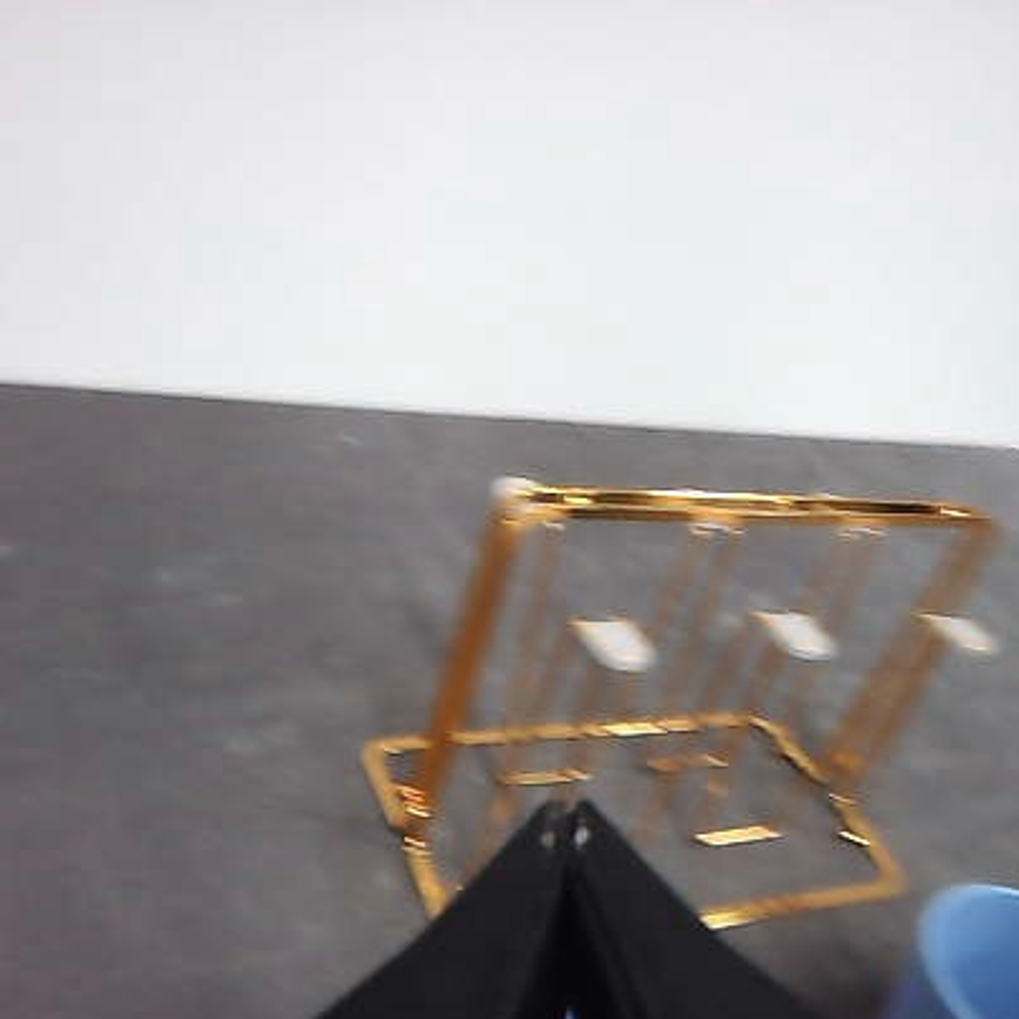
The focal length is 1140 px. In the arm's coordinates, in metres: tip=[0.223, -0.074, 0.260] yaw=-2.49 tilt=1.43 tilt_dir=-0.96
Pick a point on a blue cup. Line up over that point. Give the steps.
Blue cup: pixel (1010, 979)
Spot straight below the gripper: below the picture
Gap right in the picture: about 0.203 m
Gap up in the picture: about 0.184 m
Picture right, in the arm's axes = (cos(yaw), sin(yaw)) = (cos(-2.49), sin(-2.49)) = (-0.795, -0.606)
Picture up, in the arm's axes = (-sin(yaw), cos(yaw)) = (0.606, -0.795)
Move = gap right * picture right + gap up * picture up = 0.203 * (-0.795, -0.606) + 0.184 * (0.606, -0.795) = (-0.050, -0.269) m
Goal = tip + move = (0.223, -0.074) + (-0.050, -0.269) = (0.173, -0.343) m
Distance to move = sqrt((-0.050)^2 + (-0.269)^2) = 0.274 m
Lined up before the move (within 0.02 m)? 0.274 >= 0.02, so no
